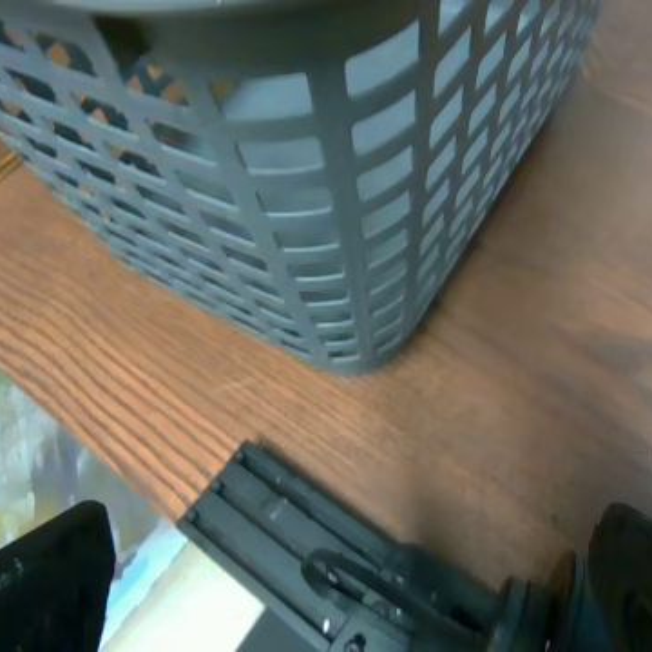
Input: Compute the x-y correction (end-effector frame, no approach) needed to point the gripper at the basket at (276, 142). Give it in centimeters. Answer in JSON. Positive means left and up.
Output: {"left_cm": 2.0, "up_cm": 4.5}
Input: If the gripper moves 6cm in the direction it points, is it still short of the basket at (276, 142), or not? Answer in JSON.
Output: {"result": true}
